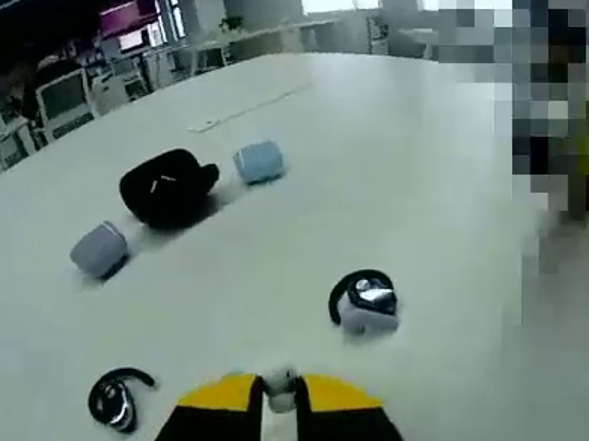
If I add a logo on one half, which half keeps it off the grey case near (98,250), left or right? right
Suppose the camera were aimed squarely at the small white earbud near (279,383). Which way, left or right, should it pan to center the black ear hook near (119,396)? left
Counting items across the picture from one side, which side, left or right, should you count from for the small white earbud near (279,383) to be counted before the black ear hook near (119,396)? right
